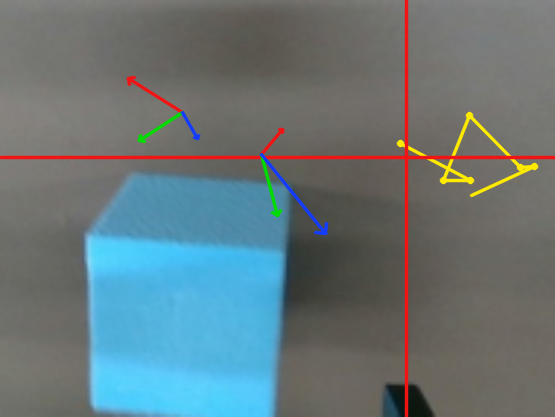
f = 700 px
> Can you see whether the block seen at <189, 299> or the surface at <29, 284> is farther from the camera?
the surface at <29, 284>
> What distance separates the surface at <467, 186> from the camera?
I'd say 0.266m.
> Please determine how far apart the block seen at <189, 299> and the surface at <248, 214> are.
Estimated: 0.039m.
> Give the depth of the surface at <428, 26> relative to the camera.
I'd estimate 0.242m.
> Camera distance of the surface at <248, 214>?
Maybe 0.232m.
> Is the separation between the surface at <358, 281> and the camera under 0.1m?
no
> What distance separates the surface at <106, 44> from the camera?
The surface at <106, 44> sits about 0.246m away.
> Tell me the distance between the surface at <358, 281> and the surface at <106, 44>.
They're about 0.133m apart.
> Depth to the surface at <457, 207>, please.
The depth is 0.269m.
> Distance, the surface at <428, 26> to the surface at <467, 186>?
Straight line: 0.062m.
